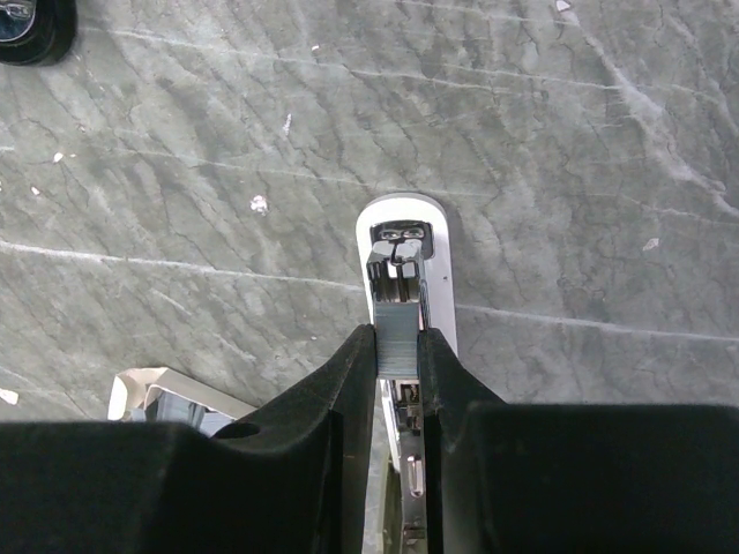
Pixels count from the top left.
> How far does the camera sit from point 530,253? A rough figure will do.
Roughly 0.17 meters
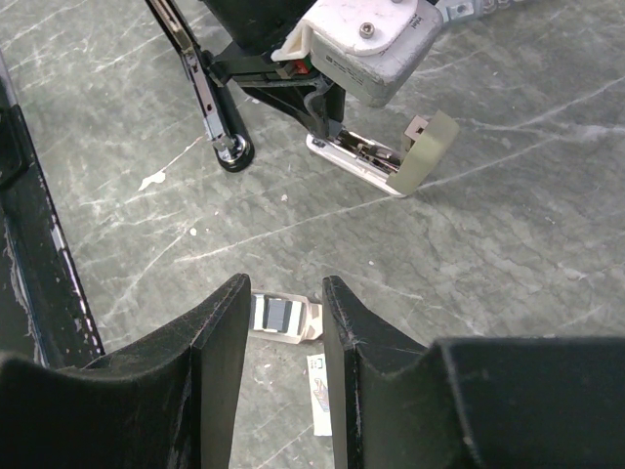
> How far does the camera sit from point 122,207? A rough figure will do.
Roughly 0.44 meters
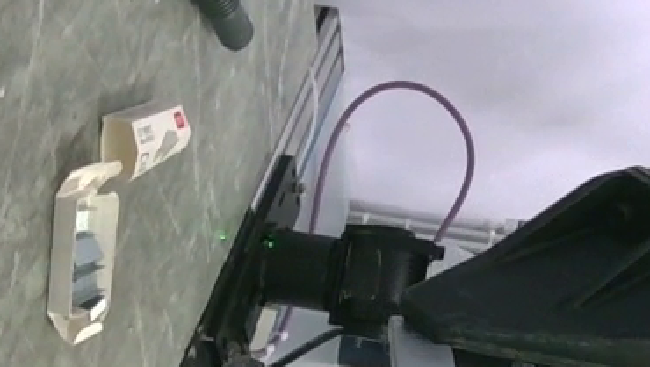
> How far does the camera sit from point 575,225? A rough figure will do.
Roughly 0.19 meters
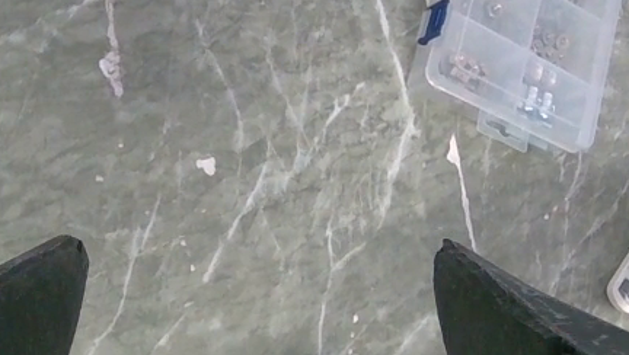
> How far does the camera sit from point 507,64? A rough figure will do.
Roughly 0.43 meters
